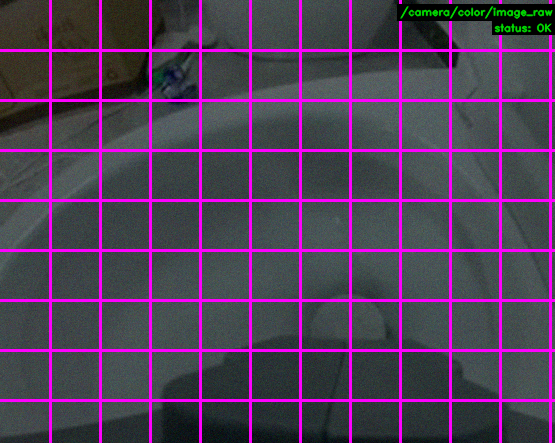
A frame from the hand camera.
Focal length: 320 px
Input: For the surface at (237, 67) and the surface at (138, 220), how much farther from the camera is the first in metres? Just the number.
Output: 0.71
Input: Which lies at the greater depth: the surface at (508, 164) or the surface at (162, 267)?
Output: surface at (162, 267)
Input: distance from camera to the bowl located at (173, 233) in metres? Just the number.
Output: 0.32
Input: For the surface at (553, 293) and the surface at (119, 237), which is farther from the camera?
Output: surface at (119, 237)
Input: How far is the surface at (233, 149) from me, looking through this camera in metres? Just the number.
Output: 0.29
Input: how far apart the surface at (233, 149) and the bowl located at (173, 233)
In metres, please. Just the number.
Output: 0.11
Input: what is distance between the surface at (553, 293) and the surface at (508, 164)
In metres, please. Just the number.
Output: 0.09
